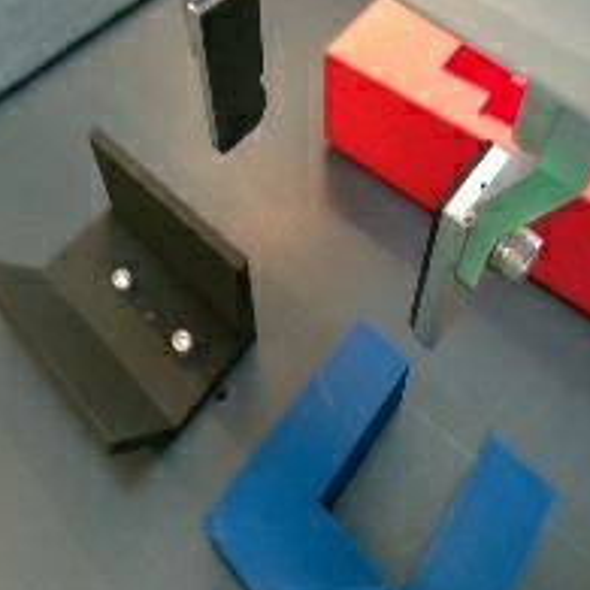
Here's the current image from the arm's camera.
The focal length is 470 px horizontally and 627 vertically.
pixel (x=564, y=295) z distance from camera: 26 cm
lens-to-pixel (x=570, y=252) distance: 24 cm
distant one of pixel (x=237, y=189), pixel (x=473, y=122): pixel (x=237, y=189)
